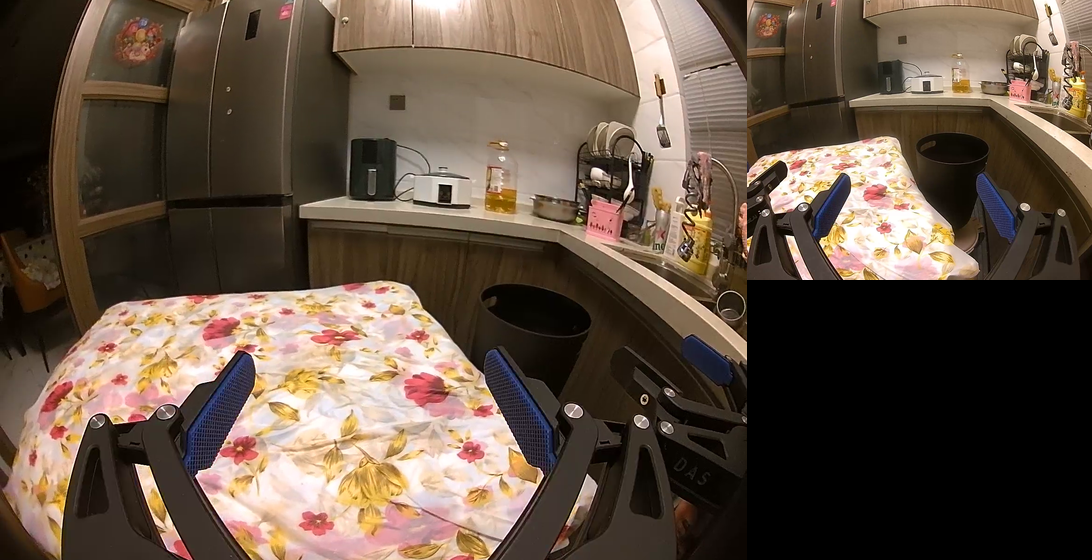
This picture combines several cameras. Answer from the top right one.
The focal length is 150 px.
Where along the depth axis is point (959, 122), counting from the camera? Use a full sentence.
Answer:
The z-distance from the camera to point (959, 122) is 0.966 metres.
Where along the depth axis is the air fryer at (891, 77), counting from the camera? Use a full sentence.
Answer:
The z-distance from the camera to the air fryer at (891, 77) is 1.214 metres.
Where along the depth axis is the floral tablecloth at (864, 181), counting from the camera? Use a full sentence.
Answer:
The z-distance from the camera to the floral tablecloth at (864, 181) is 0.405 metres.
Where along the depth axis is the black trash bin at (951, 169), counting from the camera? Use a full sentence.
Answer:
The z-distance from the camera to the black trash bin at (951, 169) is 0.359 metres.
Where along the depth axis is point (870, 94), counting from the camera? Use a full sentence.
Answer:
The z-distance from the camera to point (870, 94) is 1.331 metres.
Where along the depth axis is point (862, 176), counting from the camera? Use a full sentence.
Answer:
The z-distance from the camera to point (862, 176) is 0.429 metres.
